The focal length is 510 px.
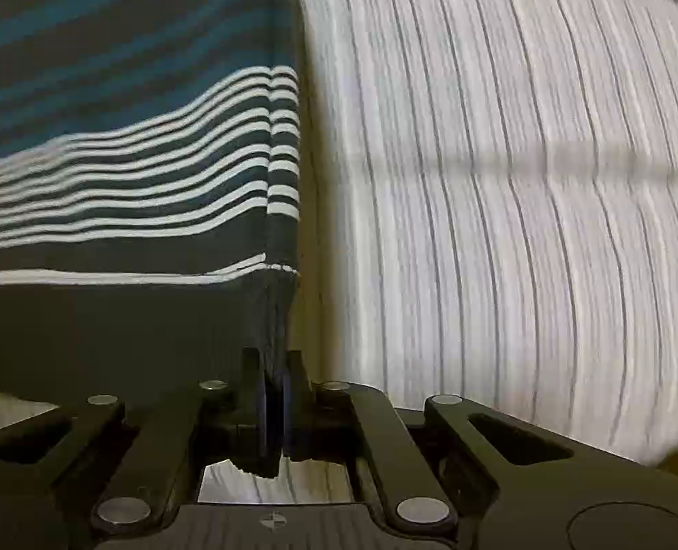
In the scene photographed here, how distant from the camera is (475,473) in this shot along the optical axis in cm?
7.3

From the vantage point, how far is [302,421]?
0.099m

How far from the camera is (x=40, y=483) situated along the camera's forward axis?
2.26 inches

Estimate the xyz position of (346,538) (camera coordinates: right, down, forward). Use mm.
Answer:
(2, 32, 56)

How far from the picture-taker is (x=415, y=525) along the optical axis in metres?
0.058

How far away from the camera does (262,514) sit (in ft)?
0.196

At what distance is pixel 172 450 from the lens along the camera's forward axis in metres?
0.073

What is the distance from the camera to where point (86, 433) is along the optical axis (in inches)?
2.95

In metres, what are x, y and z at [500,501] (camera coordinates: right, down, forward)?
(0.022, 0.030, 0.062)

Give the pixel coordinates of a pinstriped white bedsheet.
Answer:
(547,152)

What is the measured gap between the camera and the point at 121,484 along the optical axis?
0.062 meters
